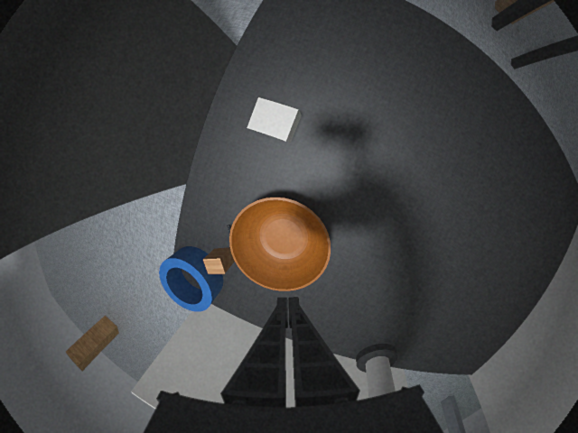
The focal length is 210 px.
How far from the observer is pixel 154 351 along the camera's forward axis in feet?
5.525

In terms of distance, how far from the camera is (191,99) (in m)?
0.633

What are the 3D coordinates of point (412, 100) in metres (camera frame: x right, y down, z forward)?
(0.167, -0.157, 0.225)

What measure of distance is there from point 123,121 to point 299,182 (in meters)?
0.511

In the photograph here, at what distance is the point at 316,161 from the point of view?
0.893 feet

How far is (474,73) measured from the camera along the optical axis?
18.4 centimetres

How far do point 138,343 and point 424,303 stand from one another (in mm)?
2775

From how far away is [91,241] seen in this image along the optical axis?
1350 mm

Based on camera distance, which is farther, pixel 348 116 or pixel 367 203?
pixel 367 203

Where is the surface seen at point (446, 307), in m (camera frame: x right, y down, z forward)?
(0.303, 0.175, 0.304)

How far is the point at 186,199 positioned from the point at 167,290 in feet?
0.558

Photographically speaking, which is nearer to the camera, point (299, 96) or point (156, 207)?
point (299, 96)

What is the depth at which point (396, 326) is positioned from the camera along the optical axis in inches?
13.04

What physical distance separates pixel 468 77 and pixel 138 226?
162.4 cm

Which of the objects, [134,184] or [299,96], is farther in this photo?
[134,184]

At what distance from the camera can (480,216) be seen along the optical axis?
9.79 inches

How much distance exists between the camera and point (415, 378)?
4.039ft
